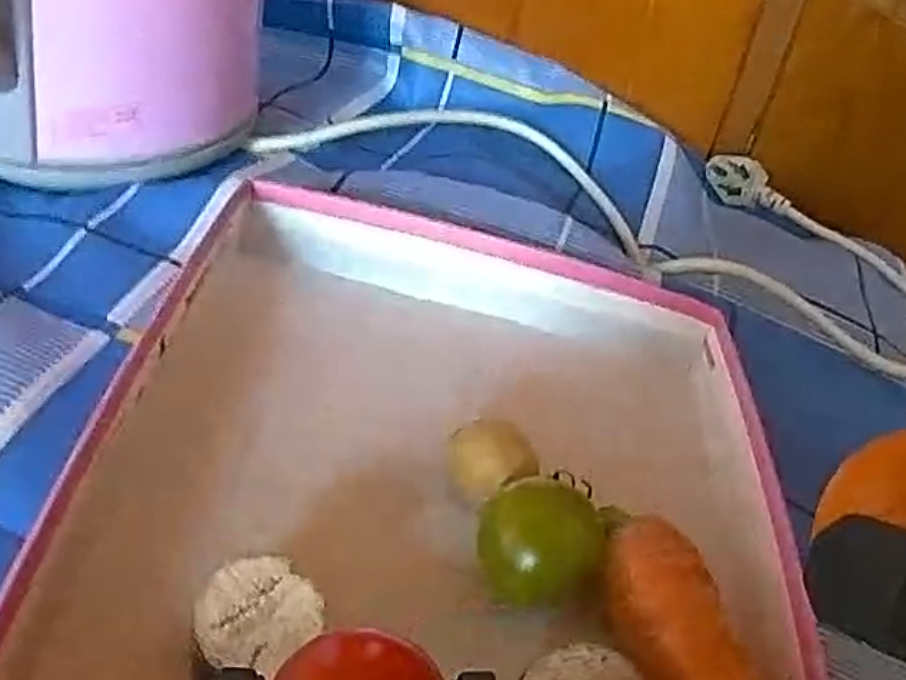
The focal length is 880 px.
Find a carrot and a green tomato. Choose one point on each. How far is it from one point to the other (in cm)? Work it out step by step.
Carrot: pixel (663, 606), depth ~ 20.3 cm
Green tomato: pixel (538, 529), depth ~ 21.5 cm
Difference across the image ~ 3.5 cm
Depth difference = 21.5 - 20.3 = 1.2 cm
Straight-line distance = sqrt(difference across the image**2 + depth difference**2) = sqrt(3.5**2 + 1.2**2) = 3.7 cm
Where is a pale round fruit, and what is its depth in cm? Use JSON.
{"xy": [489, 452], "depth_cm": 24.1}
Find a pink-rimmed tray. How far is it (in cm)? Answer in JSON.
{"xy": [290, 393], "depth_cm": 27.1}
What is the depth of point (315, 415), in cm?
26.8
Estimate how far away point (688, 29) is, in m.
0.434
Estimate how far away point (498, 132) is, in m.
0.451
